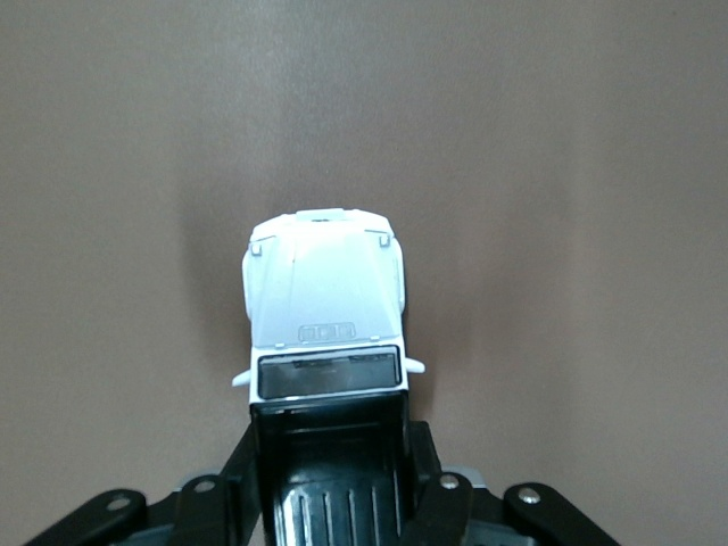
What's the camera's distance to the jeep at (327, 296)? I'd estimate 13.2 centimetres.
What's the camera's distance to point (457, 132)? I'd estimate 16.0 centimetres.
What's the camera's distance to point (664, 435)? I'd estimate 17.7 centimetres.
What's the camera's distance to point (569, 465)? I'd estimate 17.6 centimetres.
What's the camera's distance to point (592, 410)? I'd estimate 17.4 centimetres.
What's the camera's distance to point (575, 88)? I'd estimate 16.0 centimetres.
